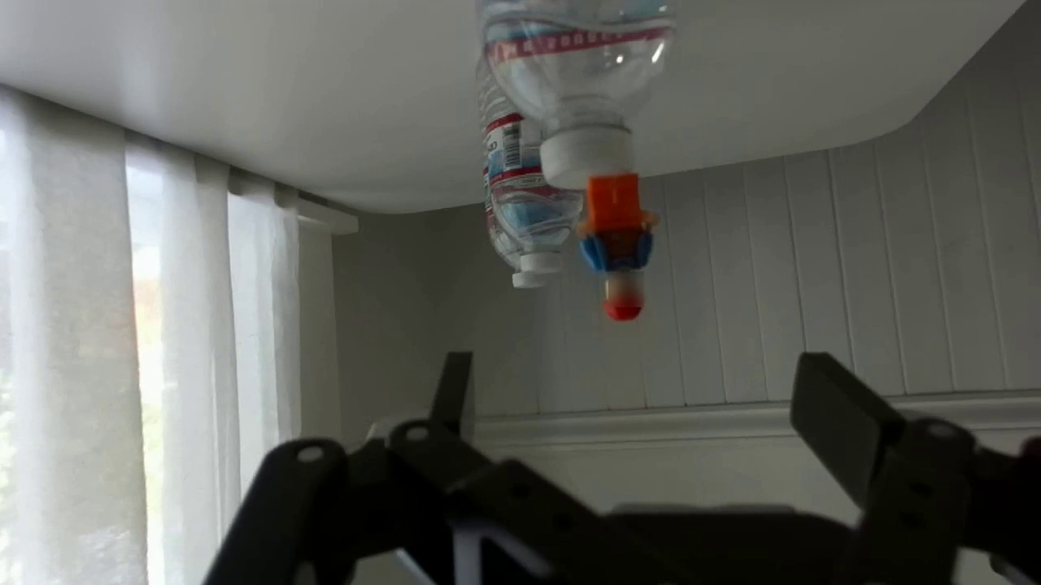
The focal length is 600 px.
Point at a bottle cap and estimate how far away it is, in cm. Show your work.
Location: (587, 151)
Endpoints: (541, 161), (632, 154)
Span in pixels = √((632 − 541)² + (161 − 154)²) = 91 px
Real span ≈ 2.7 cm
Depth = focal length × real span ÷ span in pixels = 600 × 2.7 ÷ 91 = 17.8 cm
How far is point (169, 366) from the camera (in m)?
0.655
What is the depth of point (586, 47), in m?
0.171
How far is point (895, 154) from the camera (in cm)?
108.1
